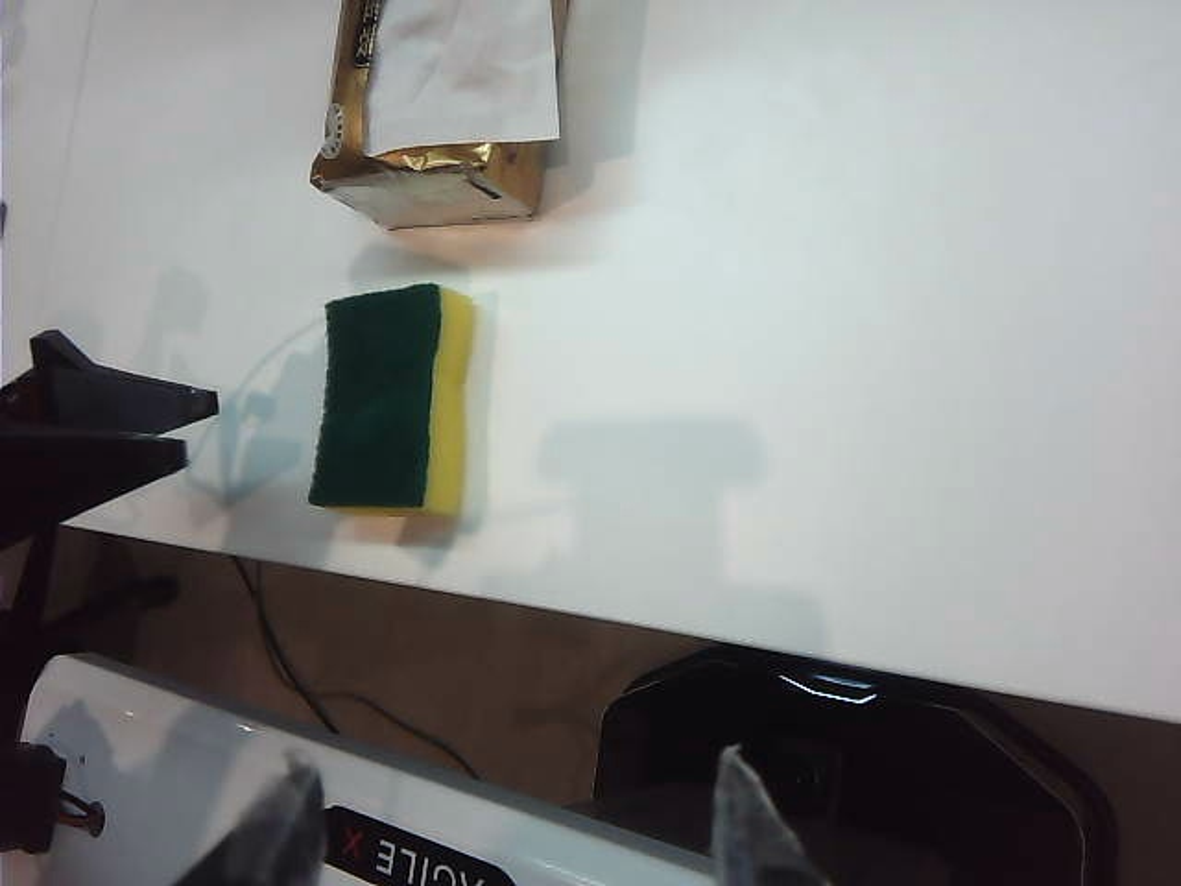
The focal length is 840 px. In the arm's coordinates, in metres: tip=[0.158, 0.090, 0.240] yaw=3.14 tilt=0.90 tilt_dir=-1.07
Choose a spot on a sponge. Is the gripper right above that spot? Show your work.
Sponge: pixel (392, 397)
Spot straight below the gripper: (923, 675)
Error right in the picture ≈ -0.216 m
Error up in the picture ≈ 0.113 m
Picture right, in the arm's axes = (cos(yaw), sin(yaw)) = (cos(3.14), sin(3.14)) = (-1.000, 0.002)
Picture up, in the arm's axes = (-sin(yaw), cos(yaw)) = (-0.002, -1.000)
Move = error right × picture right + error up × picture up = -0.216 × (-1.000, 0.002) + 0.113 × (-0.002, -1.000) = (0.216, -0.113) m
New position = tip + move = (0.158, 0.090) + (0.216, -0.113) = (0.374, -0.023) m
Distance to move = √(0.216² + (-0.113)²) = 0.244 m
Lined up (within 0.02 m)? 0.244 ≥ 0.02, so no
